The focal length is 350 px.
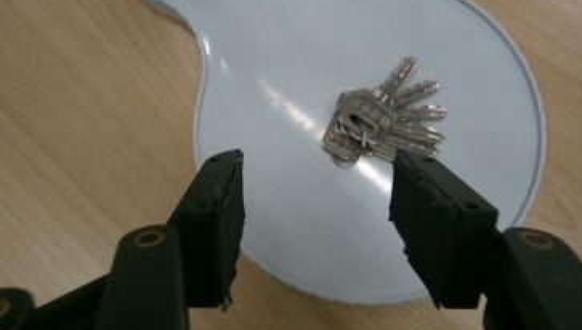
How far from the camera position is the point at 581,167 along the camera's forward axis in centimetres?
16.9

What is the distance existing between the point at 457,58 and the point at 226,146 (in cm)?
12.4

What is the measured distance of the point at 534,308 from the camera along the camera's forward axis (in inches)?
2.15

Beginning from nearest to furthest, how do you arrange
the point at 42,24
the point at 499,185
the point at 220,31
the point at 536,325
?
the point at 536,325 < the point at 499,185 < the point at 220,31 < the point at 42,24

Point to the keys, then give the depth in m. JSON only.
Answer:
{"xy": [382, 122], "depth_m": 0.169}

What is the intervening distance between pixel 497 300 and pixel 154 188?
0.167 m

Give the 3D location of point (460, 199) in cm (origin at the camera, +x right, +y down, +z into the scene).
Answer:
(3.6, 0.7, 7.4)

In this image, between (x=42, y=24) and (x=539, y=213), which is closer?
(x=539, y=213)

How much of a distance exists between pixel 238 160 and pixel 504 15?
0.175m

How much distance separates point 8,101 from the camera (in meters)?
0.207

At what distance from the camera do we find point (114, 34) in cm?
20.7

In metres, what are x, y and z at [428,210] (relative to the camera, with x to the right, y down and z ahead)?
(0.032, 0.011, 0.081)

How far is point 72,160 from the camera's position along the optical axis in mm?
197

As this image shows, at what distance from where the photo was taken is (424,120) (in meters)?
0.170

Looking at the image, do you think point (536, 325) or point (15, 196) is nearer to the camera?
point (536, 325)

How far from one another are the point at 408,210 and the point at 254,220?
0.297 ft

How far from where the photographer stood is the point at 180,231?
0.235 ft

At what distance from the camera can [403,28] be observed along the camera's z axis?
0.586 ft
